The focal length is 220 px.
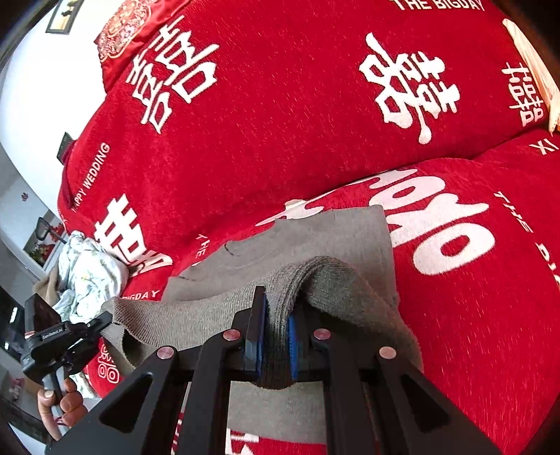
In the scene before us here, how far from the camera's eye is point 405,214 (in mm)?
264

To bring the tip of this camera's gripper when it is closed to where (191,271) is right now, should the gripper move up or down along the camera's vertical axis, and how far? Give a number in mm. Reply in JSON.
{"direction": "down", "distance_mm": 36}

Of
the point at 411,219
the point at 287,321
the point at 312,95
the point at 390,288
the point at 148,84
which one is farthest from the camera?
the point at 148,84

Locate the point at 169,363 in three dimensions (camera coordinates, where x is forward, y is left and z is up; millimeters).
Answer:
(59, 36, -43)

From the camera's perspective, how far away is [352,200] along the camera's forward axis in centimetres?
35.1

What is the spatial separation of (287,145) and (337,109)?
103mm

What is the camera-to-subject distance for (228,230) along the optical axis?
0.50m

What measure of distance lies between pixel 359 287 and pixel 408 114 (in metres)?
0.33

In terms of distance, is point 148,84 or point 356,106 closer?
point 356,106

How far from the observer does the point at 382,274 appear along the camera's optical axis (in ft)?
0.68

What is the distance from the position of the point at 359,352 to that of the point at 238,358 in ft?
0.15

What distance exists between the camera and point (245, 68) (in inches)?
11.28

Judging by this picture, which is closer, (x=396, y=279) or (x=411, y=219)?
(x=396, y=279)

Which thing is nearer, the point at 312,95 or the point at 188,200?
the point at 312,95

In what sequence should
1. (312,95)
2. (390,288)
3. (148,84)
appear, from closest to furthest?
1. (390,288)
2. (312,95)
3. (148,84)

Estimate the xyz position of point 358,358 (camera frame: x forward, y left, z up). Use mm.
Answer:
(65, -30, -43)

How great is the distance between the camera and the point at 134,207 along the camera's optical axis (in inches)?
21.02

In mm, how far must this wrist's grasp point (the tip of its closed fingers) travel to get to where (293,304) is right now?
36

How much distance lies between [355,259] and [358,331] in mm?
151

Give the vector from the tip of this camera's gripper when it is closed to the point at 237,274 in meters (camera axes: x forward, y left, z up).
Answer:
(0.227, 0.064, -0.024)

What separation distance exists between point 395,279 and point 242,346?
0.609ft

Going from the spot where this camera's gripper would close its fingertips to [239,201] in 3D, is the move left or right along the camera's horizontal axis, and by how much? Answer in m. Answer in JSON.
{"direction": "left", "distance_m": 0.069}

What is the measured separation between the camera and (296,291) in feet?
0.32

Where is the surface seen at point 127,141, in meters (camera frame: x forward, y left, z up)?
(0.427, 0.389, 0.255)

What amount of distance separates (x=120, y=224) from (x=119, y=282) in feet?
0.67

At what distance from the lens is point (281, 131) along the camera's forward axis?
1.063 feet

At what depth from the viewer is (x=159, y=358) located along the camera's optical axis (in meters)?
0.06
